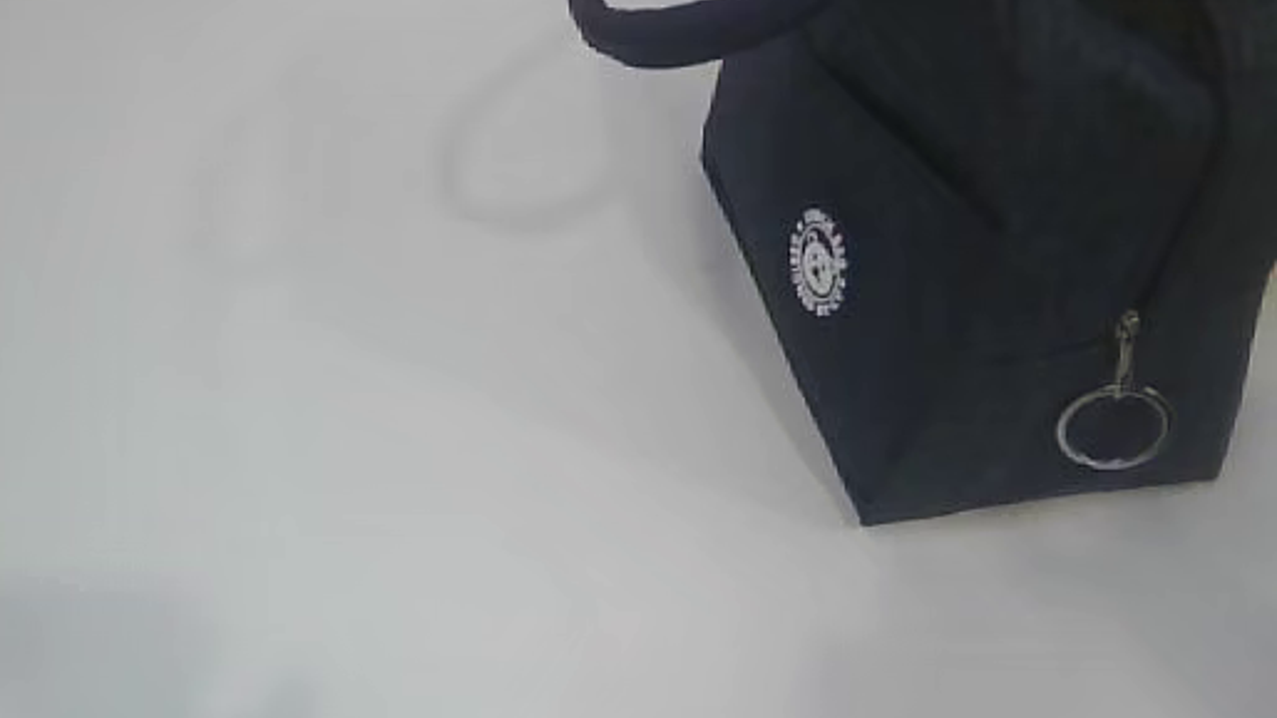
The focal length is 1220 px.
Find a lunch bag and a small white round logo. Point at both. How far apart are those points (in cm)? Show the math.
Lunch bag: pixel (955, 254), depth ≈ 31.3 cm
Small white round logo: pixel (821, 259), depth ≈ 37.1 cm
Difference across the image ≈ 2.2 cm
Depth difference = 37.1 - 31.3 = 5.8 cm
Straight-line distance = √(difference across the image² + depth difference²) = √(2.2² + 5.8²) = 6.2 cm
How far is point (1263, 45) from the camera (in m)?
0.262
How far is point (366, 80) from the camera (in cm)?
55.7
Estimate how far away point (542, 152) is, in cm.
51.7
